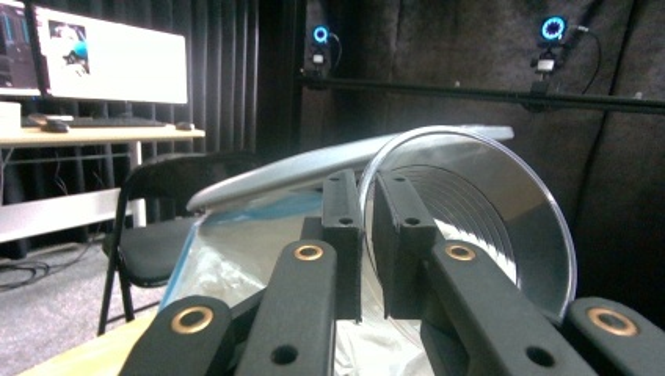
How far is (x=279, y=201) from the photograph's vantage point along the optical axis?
295mm

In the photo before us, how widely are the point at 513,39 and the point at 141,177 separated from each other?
1251 mm

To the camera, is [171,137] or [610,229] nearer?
[610,229]

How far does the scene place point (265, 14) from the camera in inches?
80.29

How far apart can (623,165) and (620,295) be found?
0.43m

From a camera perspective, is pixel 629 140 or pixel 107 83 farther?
pixel 107 83

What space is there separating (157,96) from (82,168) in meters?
0.51

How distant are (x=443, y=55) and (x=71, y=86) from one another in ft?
5.08

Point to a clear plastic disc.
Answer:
[471, 227]

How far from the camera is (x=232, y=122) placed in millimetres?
2285

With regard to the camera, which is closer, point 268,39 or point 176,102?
point 176,102

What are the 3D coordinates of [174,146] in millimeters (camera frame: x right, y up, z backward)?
(-929, 244, -2017)

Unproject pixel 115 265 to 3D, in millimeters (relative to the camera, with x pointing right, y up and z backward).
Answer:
(-594, -216, -928)

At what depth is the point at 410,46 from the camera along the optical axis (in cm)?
135.0

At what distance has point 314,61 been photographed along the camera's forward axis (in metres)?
1.48

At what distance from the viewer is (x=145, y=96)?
166.0 cm

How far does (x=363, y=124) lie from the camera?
148.3cm

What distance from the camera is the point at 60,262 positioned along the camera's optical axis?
1.67 m
